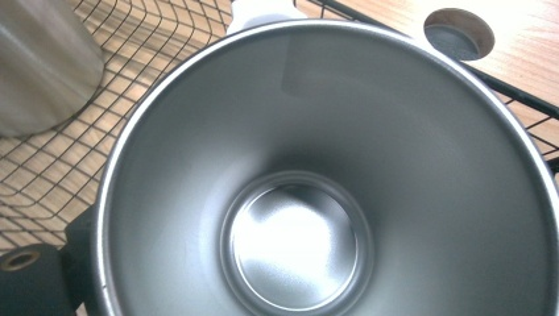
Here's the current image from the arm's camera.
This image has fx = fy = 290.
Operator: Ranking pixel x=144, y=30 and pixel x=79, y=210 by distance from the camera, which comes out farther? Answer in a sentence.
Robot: My answer is pixel x=144, y=30.
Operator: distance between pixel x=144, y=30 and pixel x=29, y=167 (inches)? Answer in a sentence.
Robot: I get 4.5 inches.
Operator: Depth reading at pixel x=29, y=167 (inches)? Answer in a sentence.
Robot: The depth is 6.4 inches.
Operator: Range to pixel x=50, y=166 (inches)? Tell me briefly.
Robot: 6.4 inches.
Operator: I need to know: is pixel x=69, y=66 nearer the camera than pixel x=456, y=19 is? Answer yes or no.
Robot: yes
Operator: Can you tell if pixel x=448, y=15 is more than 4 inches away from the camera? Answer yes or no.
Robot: yes
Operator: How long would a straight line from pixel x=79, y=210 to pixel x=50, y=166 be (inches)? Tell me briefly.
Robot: Just about 1.3 inches.
